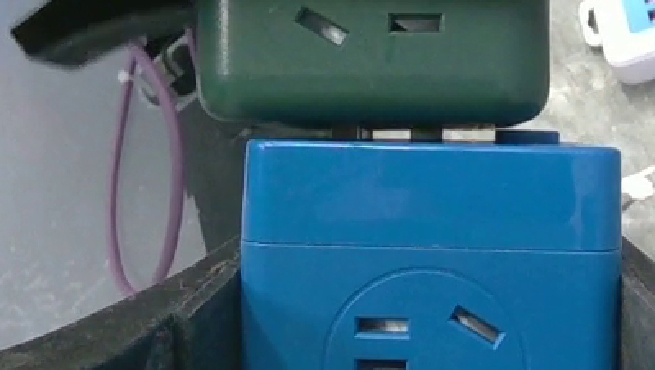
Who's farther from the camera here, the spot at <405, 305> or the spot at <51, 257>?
The spot at <51, 257>
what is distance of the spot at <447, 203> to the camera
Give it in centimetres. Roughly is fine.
About 11cm
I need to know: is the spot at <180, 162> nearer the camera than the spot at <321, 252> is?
No
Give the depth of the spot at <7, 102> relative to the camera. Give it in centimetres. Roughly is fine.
About 65cm
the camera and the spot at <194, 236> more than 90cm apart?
No
